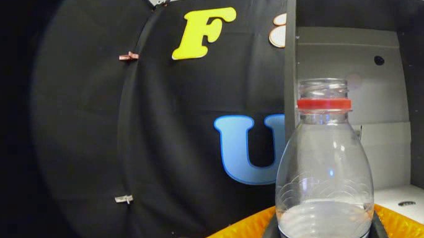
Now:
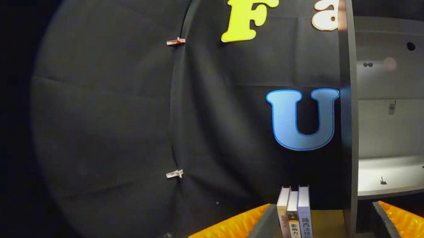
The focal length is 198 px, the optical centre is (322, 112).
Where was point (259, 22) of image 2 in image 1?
[212, 38]
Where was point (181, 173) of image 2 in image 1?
[130, 199]
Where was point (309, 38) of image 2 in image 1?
[265, 57]
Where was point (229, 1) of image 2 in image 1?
[186, 15]
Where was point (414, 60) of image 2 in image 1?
[383, 77]
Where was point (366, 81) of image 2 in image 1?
hidden
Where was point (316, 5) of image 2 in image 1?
[275, 19]
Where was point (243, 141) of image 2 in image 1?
[190, 171]
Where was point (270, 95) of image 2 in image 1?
[218, 121]
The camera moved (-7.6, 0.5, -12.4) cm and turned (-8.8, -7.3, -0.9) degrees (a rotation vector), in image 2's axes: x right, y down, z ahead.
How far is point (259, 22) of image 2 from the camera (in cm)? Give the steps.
Same point in image 1: (212, 38)
Lens distortion: too large to triangulate
Depth by eye ≈ 83.4 cm
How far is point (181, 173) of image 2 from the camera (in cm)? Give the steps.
Same point in image 1: (130, 199)
Lens distortion: too large to triangulate
Depth by eye ≈ 72.4 cm
